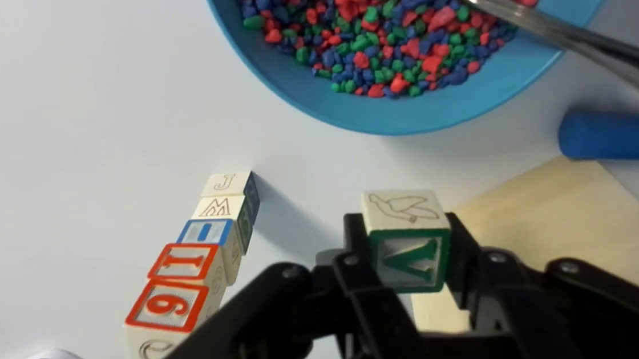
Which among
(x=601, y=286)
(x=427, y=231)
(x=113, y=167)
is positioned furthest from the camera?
(x=113, y=167)

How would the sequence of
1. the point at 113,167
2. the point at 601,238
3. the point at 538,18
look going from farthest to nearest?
the point at 113,167 → the point at 601,238 → the point at 538,18

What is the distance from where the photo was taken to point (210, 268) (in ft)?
0.71

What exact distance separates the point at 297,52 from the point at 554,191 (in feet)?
0.62

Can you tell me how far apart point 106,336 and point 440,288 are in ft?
1.29

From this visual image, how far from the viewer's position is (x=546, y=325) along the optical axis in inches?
3.48

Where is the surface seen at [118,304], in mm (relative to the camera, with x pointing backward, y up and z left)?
(-397, -119, 189)

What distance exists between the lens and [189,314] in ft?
0.63

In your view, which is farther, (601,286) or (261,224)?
(261,224)

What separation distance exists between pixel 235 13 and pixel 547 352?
0.18 metres

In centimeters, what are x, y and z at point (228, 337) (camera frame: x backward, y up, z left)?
(-9.3, -3.5, 2.0)

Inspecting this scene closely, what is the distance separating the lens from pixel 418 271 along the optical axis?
0.15 meters

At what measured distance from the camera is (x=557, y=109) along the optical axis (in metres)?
0.27

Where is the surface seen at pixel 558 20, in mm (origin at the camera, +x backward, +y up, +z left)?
(-184, 70, -105)

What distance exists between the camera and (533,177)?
0.29 metres

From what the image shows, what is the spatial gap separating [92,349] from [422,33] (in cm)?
44.5

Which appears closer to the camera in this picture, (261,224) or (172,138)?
(172,138)

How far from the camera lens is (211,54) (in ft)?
0.87

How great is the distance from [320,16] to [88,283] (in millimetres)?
324

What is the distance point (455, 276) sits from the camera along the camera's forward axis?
14.3 centimetres

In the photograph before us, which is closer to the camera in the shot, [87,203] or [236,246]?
[236,246]

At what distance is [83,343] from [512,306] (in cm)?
46.7

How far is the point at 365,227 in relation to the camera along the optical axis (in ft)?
0.49
